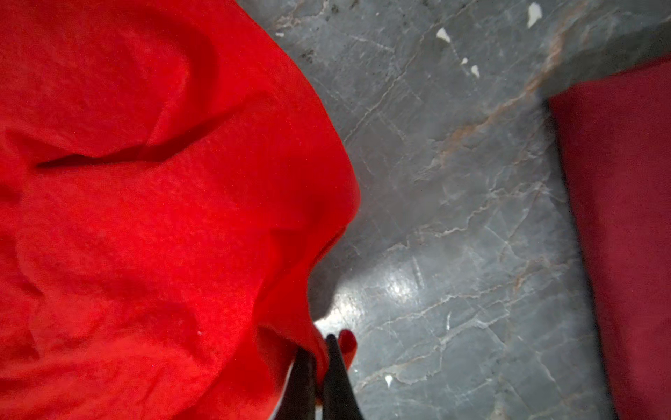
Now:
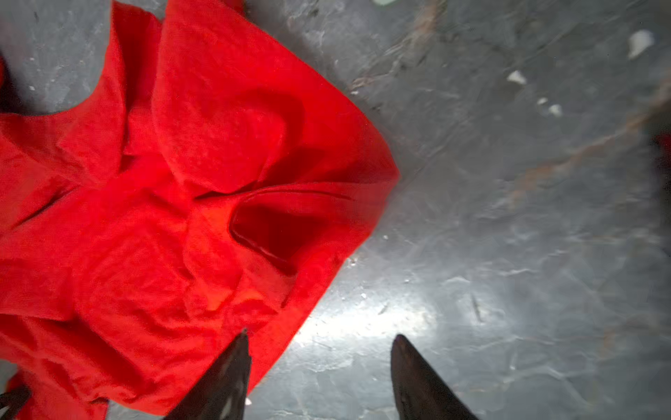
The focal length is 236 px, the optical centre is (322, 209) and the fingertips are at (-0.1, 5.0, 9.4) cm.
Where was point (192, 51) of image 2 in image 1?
out of view
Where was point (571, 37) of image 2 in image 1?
[485, 1]
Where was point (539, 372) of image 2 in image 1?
[468, 326]
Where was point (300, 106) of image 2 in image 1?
[210, 42]
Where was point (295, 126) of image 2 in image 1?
[202, 69]
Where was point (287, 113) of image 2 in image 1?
[191, 48]
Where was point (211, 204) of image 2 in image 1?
[67, 175]
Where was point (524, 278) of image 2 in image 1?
[455, 237]
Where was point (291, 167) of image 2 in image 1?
[196, 125]
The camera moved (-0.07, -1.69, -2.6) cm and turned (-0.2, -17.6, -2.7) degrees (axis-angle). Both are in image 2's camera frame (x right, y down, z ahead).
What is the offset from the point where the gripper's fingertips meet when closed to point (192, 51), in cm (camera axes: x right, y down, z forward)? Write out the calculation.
Match in image 1: out of view, so can't triangulate
Depth ≈ 14.1 cm
Right of the camera ≈ -7.8 cm
Down from the camera ≈ -8.9 cm
From the fingertips = (right, down, depth) − fingertips = (-7.8, -8.9, 14.1) − (-0.1, 5.0, 9.4) = (-7.7, -13.9, 4.7) cm
Between the fingers? no
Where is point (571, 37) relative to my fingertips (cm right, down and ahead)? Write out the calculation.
Match in image 1: (485, 1)
Lens distortion: small
With the camera's turn undone = (485, 1) rotated by (0.2, 17.6, 2.7) degrees = (643, -62)
Disparity in y = -62 − 37 = -99 px
Pixels from centre = -62 − 209 = -271 px
Depth = (focal length × move down − pixels from centre × move ahead) / disparity = (236 × (-1.69) − (-271) × (-2.6)) / (-99) = (-398.84 − 704.6) / (-99) = -1103.44 / (-99) = 11.1 cm
Right of the camera ≈ 11.8 cm
Down from the camera ≈ -7.6 cm
From the fingertips = (right, down, depth) − fingertips = (11.8, -7.6, 11.1) − (-0.1, 5.0, 9.4) = (11.9, -12.6, 1.7) cm
Between the fingers? no
